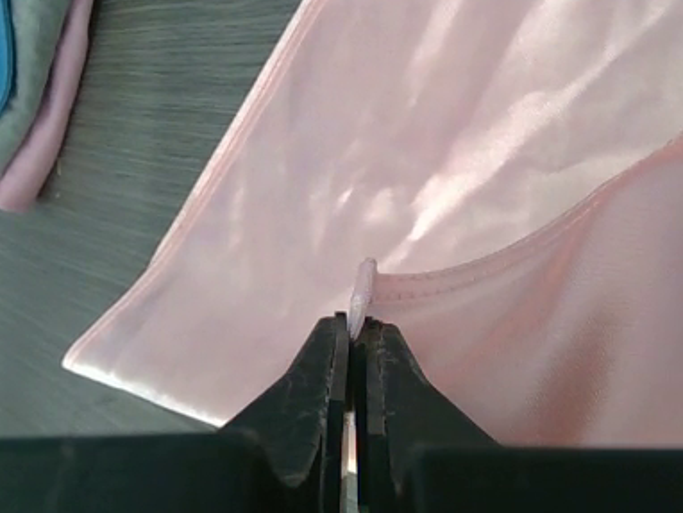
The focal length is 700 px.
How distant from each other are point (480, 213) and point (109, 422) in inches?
10.35

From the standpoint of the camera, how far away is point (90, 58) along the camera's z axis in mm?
391

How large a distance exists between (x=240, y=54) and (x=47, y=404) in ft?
0.88

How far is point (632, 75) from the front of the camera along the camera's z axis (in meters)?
0.18

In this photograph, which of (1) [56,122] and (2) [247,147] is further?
(1) [56,122]

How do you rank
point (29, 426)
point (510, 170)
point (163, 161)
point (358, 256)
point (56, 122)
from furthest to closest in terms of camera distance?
1. point (29, 426)
2. point (56, 122)
3. point (163, 161)
4. point (358, 256)
5. point (510, 170)

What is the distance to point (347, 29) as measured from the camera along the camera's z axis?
252mm

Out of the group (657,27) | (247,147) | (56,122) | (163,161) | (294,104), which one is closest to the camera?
(657,27)

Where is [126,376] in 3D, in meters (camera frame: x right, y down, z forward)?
(-0.102, 0.057, 0.336)

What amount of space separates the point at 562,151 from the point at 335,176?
91 millimetres

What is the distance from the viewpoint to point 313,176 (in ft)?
0.88

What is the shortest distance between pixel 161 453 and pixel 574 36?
0.19m

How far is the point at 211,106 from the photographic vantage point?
0.31m

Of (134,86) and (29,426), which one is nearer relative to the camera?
(134,86)

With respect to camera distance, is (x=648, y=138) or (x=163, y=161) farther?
(x=163, y=161)

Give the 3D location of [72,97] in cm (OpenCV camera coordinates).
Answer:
(-15.1, -8.9, 39.9)

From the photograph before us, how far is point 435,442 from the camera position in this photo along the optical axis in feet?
0.28

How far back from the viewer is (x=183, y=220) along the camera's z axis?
1.078 ft

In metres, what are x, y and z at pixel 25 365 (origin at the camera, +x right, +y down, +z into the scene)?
(-0.205, 0.071, 0.464)

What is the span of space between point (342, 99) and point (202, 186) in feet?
0.30

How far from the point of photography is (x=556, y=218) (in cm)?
19.4

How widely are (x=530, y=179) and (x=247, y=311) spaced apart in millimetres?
143

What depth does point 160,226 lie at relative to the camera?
34.6 cm
